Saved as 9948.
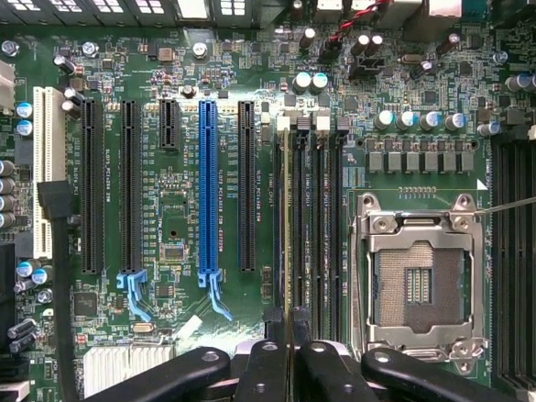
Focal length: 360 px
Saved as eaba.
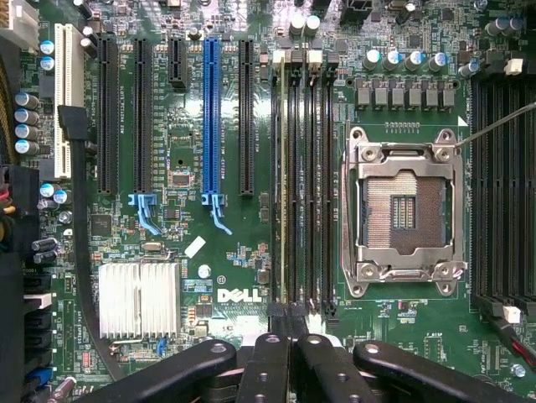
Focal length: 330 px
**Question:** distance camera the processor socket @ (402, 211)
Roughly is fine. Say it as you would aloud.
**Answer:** Twenty centimetres.

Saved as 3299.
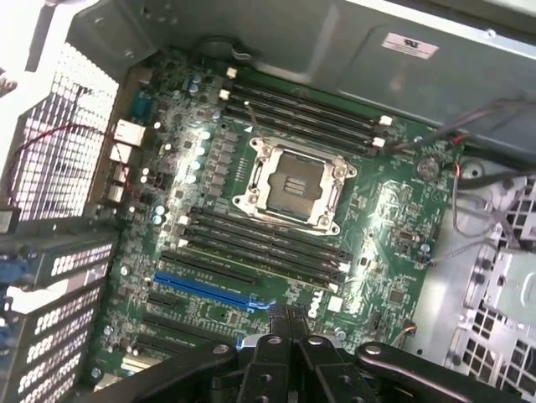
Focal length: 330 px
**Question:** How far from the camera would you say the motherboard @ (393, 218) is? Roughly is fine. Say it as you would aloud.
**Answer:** Thirty-one centimetres.

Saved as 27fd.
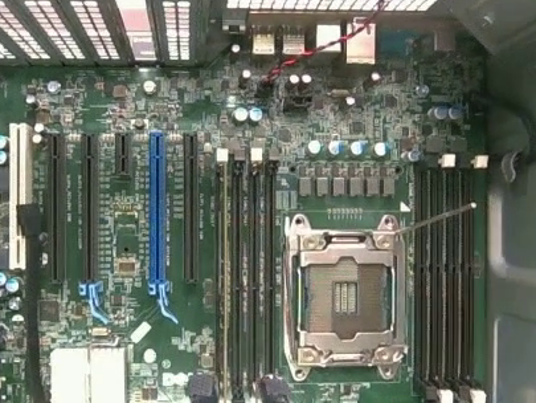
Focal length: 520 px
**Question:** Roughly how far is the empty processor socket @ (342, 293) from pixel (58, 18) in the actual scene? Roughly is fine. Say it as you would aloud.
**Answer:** Twenty-two centimetres.

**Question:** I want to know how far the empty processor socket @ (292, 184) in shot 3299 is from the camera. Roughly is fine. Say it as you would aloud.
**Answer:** Thirty-one centimetres.

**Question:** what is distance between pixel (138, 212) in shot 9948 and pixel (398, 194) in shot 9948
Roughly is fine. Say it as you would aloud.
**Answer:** Fourteen centimetres.

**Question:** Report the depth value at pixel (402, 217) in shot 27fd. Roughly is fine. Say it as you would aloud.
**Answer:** Thirty-four centimetres.

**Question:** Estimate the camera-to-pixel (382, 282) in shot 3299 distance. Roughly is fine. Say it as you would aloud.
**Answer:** Thirty-one centimetres.

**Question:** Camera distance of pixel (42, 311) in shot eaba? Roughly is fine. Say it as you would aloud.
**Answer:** Nineteen centimetres.

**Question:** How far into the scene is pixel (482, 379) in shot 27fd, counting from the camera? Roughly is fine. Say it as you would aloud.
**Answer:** Thirty-four centimetres.

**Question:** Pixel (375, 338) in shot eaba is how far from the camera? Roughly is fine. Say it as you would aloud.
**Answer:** Twenty centimetres.

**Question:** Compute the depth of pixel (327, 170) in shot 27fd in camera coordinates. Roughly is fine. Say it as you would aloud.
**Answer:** Thirty-three centimetres.

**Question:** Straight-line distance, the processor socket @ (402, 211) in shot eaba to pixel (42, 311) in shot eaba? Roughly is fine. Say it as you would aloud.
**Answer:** Twenty-two centimetres.

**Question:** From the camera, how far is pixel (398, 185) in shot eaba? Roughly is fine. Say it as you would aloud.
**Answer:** Twenty centimetres.

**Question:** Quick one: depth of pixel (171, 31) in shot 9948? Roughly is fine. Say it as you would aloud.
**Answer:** Twenty centimetres.

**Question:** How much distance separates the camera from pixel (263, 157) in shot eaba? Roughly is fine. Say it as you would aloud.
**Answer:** Twenty centimetres.

